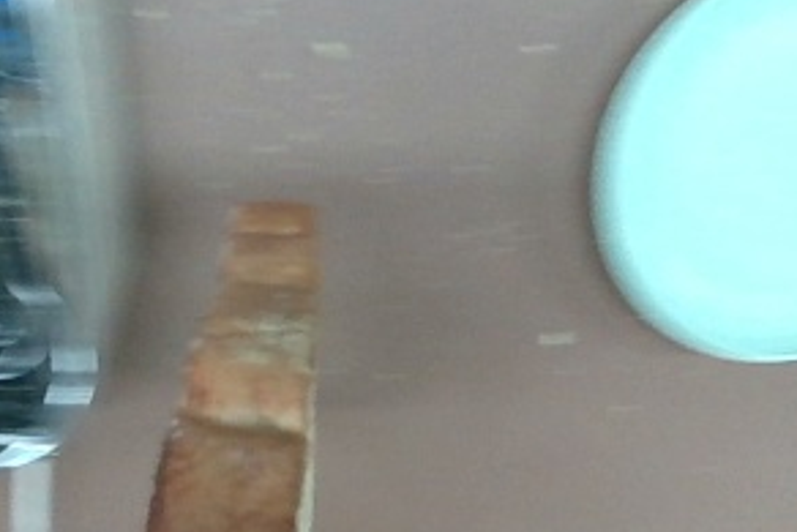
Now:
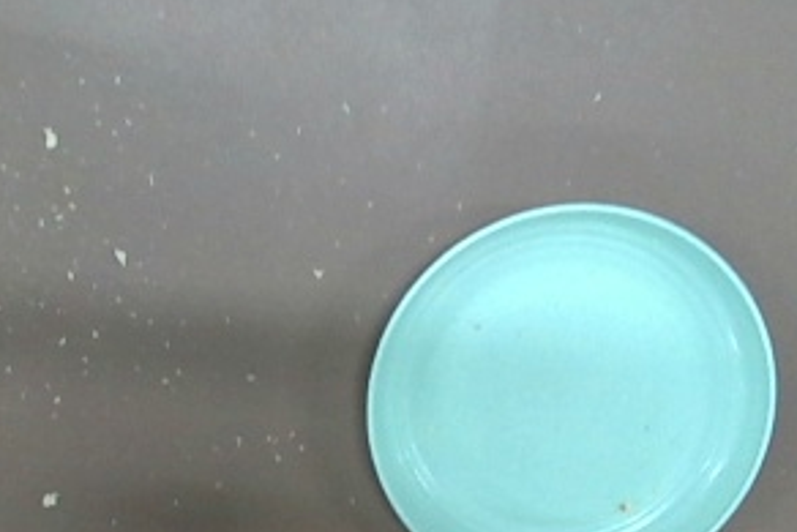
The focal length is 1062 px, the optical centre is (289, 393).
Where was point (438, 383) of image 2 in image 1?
[663, 153]
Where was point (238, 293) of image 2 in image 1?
[452, 78]
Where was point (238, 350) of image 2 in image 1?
[454, 140]
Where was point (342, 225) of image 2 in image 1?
out of view
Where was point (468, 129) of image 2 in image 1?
out of view
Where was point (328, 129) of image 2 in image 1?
out of view
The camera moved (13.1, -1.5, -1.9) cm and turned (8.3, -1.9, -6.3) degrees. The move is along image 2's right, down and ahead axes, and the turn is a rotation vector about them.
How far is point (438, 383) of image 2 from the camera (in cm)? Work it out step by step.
In image 1: (663, 153)
Lens distortion: small
Without the rotation = (663, 153) rotated by (-8.3, 1.9, 6.3) degrees = (711, 352)
Parallax in x = 711 - 438 = 273 px
Pixels from centre = 711 - 289 = 422 px
Depth = (focal length · move right - pixels from centre · move ahead) / parallax = (1062 · 13.1 - 422 · (-1.9)) / 273 = (13912.2 - (-801.8)) / 273 = 14714 / 273 = 53.9 cm
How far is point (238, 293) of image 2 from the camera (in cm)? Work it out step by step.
In image 1: (452, 78)
Lens distortion: small
Without the rotation = (452, 78) rotated by (-8.3, 1.9, 6.3) degrees = (507, 259)
Parallax in x = 507 - 238 = 269 px
Pixels from centre = 507 - 289 = 218 px
Depth = (focal length · move right - pixels from centre · move ahead) / parallax = (1062 · 13.1 - 218 · (-1.9)) / 269 = (13912.2 - (-414.2)) / 269 = 14326.4 / 269 = 53.3 cm
